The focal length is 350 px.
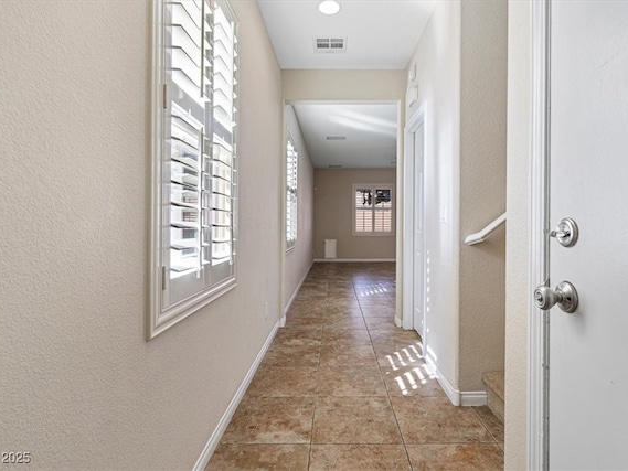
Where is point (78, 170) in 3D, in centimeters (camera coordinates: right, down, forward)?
(-52, -15, 80)

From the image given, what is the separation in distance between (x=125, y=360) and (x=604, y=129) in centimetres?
128

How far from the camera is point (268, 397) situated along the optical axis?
2243 mm

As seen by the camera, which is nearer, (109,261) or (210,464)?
(109,261)

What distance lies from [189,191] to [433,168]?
6.30ft

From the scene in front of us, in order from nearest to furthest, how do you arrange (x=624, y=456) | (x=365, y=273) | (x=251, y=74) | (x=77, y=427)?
(x=624, y=456)
(x=77, y=427)
(x=251, y=74)
(x=365, y=273)

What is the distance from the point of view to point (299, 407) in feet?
6.96

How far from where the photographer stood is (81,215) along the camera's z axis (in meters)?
0.81

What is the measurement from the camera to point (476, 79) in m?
2.08

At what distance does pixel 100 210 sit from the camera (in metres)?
0.88

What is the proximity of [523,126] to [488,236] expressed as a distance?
1.11m

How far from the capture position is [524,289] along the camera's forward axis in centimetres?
108

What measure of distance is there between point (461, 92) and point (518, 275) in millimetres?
1380

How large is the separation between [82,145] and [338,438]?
172 cm

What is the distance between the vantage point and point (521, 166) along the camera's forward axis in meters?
1.11

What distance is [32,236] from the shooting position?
2.24 feet

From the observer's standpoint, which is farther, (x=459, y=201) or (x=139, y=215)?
(x=459, y=201)

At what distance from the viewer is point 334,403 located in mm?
2168

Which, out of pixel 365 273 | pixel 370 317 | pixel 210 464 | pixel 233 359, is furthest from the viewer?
pixel 365 273

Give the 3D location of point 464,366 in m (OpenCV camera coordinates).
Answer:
(0.91, 0.79, 2.13)

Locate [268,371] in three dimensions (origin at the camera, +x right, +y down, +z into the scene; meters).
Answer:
(-0.33, 1.01, 2.64)

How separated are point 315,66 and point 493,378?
322 cm

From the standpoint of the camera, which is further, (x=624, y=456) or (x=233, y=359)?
(x=233, y=359)
